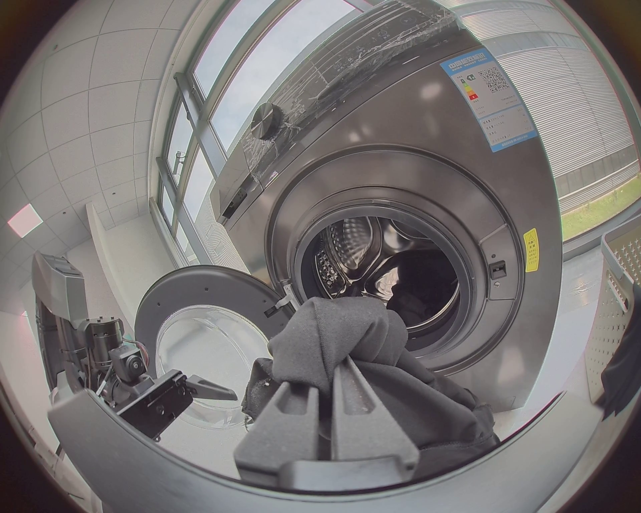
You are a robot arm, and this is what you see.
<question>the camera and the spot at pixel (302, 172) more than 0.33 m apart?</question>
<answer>no</answer>
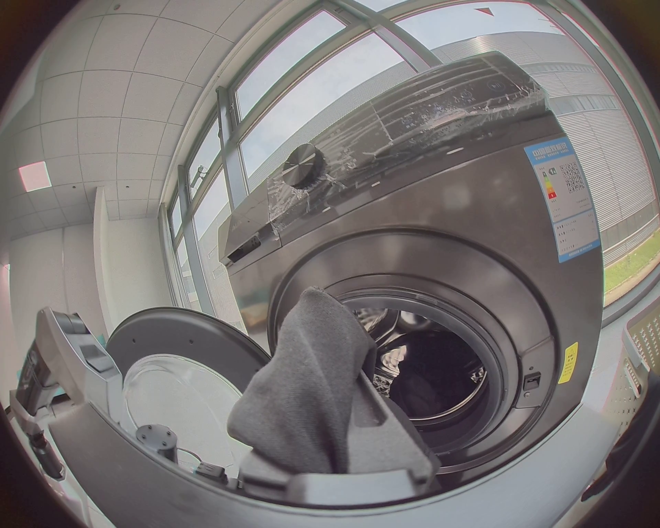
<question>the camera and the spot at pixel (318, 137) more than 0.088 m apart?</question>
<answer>yes</answer>
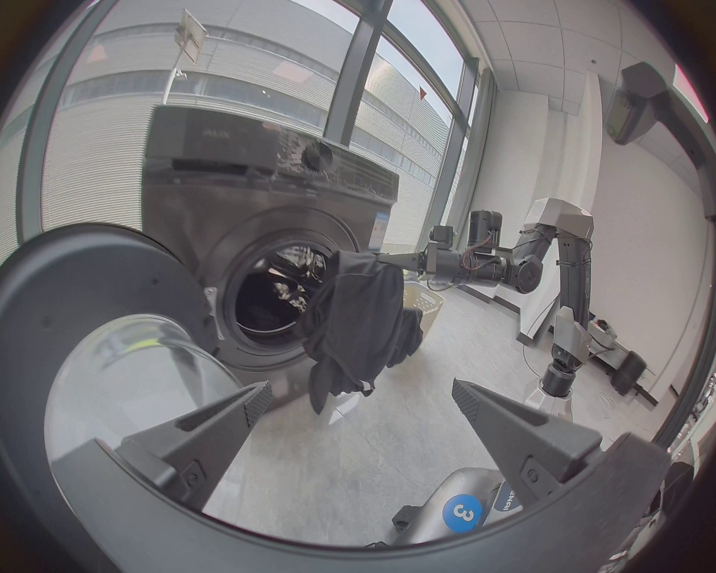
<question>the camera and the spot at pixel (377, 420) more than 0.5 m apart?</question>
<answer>yes</answer>
